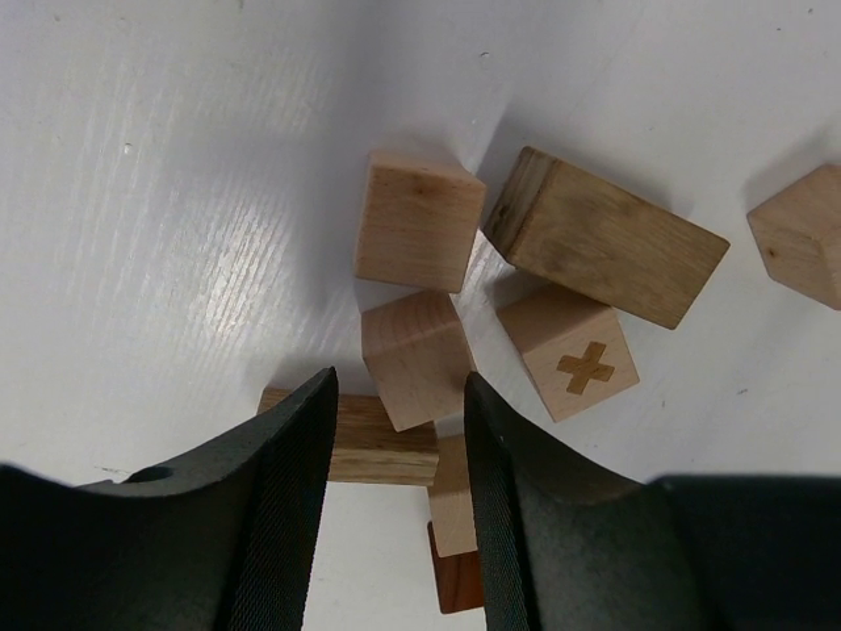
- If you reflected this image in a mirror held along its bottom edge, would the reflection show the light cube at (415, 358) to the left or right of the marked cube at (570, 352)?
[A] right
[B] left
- [B] left
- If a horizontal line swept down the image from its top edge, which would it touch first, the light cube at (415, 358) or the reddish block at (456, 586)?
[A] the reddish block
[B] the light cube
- [B] the light cube
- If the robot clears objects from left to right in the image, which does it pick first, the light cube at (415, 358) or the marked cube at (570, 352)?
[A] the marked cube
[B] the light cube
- [B] the light cube
